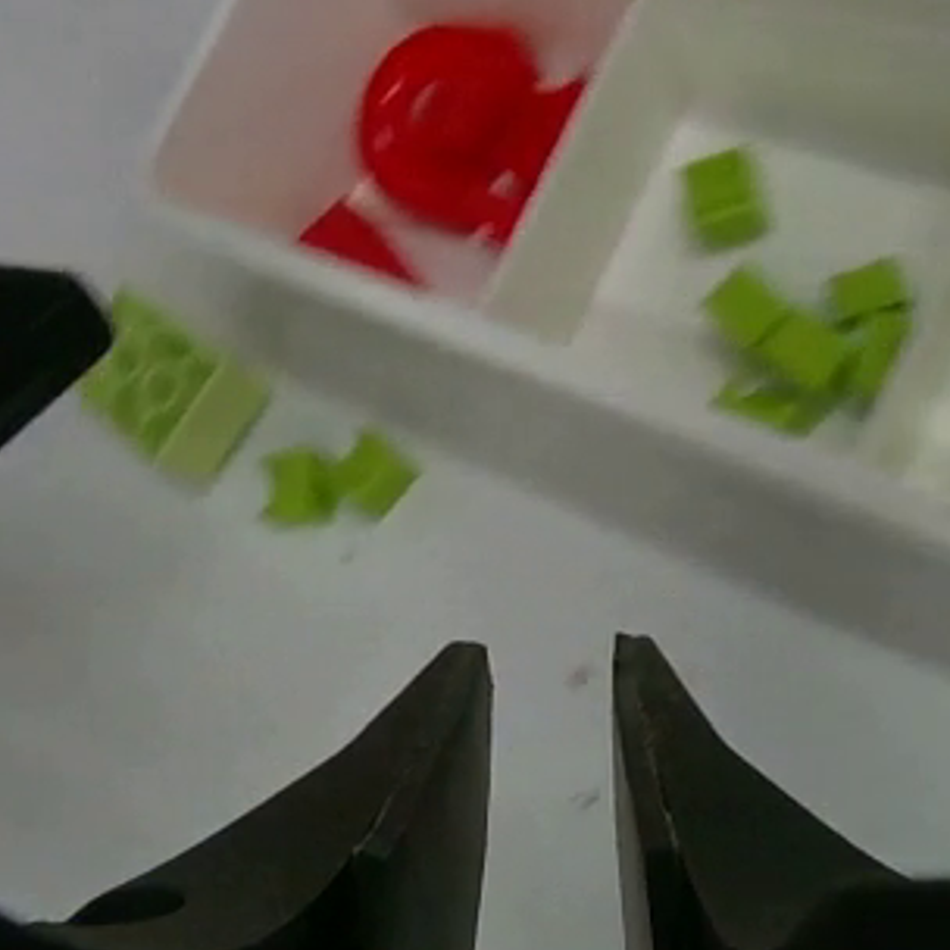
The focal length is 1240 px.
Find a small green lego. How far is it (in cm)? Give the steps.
Location: (167, 389)
Edges: (129, 439), (199, 339)
Span in the image = sqrt((199 - 129)**2 + (439 - 339)**2) = 122 px
Real span ~ 3.1 cm
Depth = focal length * real span / span in the image = 1240 * 3.1 / 122 = 31.5 cm
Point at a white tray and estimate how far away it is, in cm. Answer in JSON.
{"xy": [923, 114], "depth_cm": 25.4}
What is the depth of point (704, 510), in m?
0.274
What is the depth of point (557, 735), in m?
0.274
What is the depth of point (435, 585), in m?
0.295
